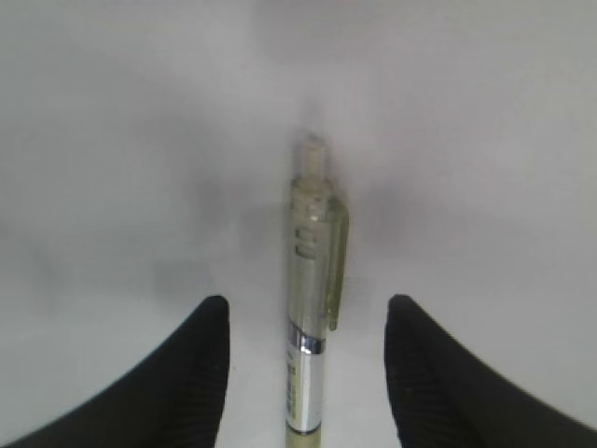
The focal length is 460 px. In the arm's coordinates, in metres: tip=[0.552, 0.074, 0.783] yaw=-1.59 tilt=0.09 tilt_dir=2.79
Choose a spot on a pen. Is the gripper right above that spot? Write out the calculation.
Pen: pixel (312, 309)
Where the gripper would land: (308, 310)
Offset right in the picture ≈ 0.001 m
Offset up in the picture ≈ 0.000 m
Picture right, in the arm's axes = (cos(yaw), sin(yaw)) = (cos(-1.59), sin(-1.59)) = (-0.019, -1.000)
Picture up, in the arm's axes = (-sin(yaw), cos(yaw)) = (1.000, -0.019)
Move = offset right × picture right + offset up × picture up = 0.001 × (-0.019, -1.000) + 0.000 × (1.000, -0.019) = (0.000, -0.001) m
Target = tip + move = (0.552, 0.074) + (0.000, -0.001) = (0.552, 0.073) m
Length of the move = √(0.000² + (-0.001)²) = 0.001 m
Lined up (within 0.02 m)? 0.001 < 0.02, so yes
